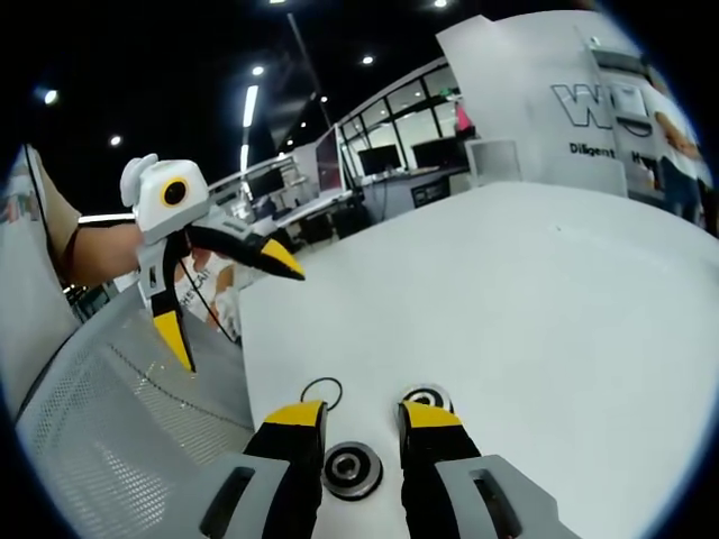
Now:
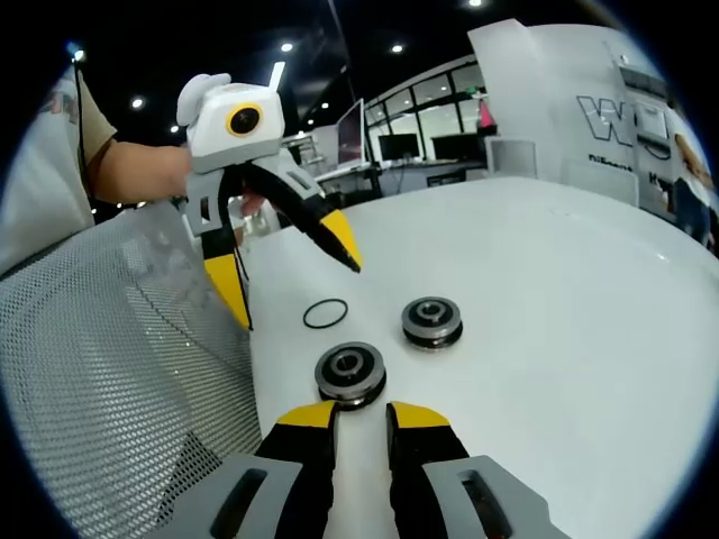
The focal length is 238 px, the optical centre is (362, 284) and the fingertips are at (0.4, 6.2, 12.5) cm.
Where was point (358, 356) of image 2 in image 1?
[355, 459]
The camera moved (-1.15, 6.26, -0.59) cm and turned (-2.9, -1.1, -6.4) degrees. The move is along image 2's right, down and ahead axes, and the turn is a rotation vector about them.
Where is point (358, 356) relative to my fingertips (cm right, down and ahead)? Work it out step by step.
In image 1: (355, 459)
Lens distortion: too large to triangulate
Depth by eye ≈ 13.4 cm
Right of the camera = (x - centre x) × depth / focal length = (358 - 362) × 13.4 / 238 = -0.2 cm
Down from the camera = (y - centre y) × depth / focal length = (356 - 284) × 13.4 / 238 = 4.1 cm
Offset = (right, down, depth) - fingertips = (-0.2, 4.1, 13.4) - (0.4, 6.2, 12.5) = (-0.6, -2.1, 0.9) cm
Between the fingers? no
